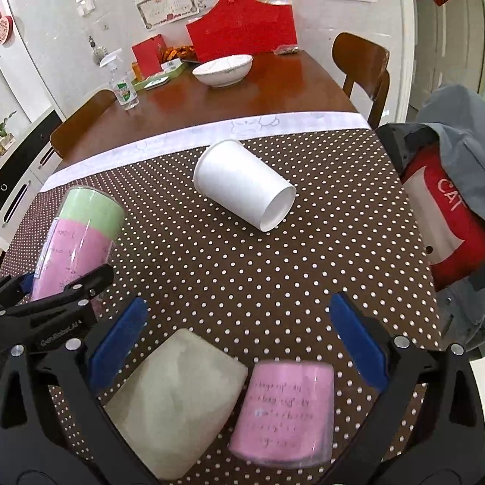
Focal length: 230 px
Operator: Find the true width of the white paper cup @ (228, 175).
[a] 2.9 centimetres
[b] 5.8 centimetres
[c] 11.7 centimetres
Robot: b
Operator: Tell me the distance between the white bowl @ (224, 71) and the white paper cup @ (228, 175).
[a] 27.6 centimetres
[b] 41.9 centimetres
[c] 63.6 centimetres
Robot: b
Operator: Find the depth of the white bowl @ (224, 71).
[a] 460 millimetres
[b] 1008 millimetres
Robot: a
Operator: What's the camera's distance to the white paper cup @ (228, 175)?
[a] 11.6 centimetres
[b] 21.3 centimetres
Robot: b
